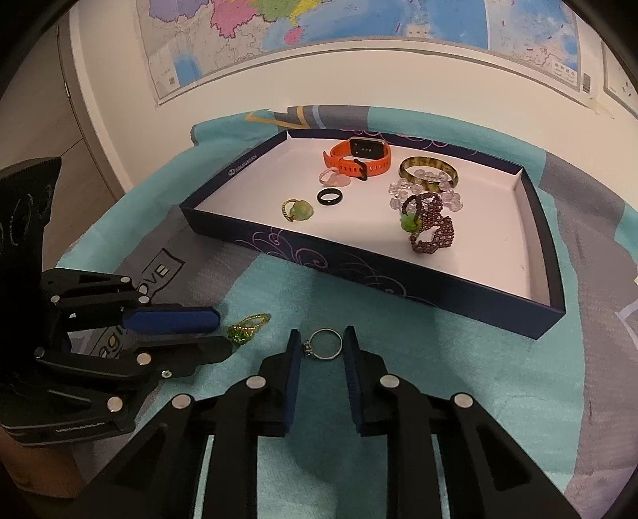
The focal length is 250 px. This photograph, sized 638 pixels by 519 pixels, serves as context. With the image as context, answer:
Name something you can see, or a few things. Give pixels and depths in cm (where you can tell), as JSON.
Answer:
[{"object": "dark blue tray", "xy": [359, 276], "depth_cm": 14.3}, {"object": "silver ring", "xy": [325, 344]}]

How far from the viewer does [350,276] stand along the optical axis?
0.482ft

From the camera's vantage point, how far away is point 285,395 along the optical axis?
7.5cm

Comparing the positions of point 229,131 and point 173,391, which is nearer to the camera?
point 173,391

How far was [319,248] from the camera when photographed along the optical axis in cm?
14.1

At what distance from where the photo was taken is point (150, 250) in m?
0.210

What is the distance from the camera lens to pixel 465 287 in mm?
106

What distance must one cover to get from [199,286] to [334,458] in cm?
14.6

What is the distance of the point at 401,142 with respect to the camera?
232mm

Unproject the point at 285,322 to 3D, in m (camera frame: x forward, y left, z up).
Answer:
(0.140, 0.021, -0.027)

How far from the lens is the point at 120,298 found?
10.5cm

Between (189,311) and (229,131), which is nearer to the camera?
(189,311)

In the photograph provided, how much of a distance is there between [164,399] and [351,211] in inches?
7.64

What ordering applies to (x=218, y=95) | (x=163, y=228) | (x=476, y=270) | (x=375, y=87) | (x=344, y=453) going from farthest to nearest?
1. (x=218, y=95)
2. (x=375, y=87)
3. (x=163, y=228)
4. (x=476, y=270)
5. (x=344, y=453)

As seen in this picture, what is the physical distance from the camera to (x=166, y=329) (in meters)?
0.119

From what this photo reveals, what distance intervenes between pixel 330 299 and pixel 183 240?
0.159 metres

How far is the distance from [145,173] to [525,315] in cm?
124.1

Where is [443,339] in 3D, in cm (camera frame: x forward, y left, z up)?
(11.9, -6.7, -3.4)
